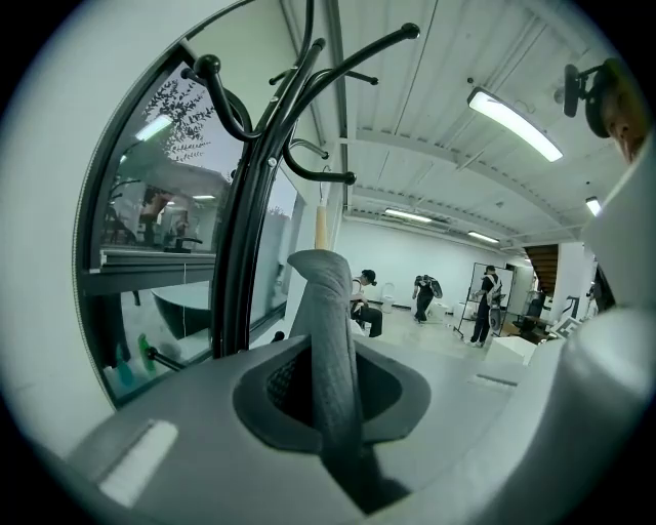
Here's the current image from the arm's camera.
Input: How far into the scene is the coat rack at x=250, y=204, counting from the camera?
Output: Maybe 15.7 centimetres.
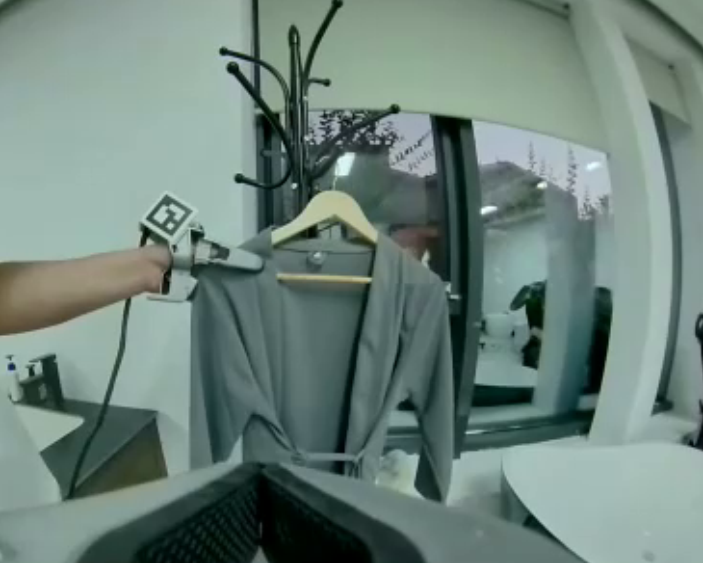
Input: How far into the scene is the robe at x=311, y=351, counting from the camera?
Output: Maybe 50.5 centimetres.
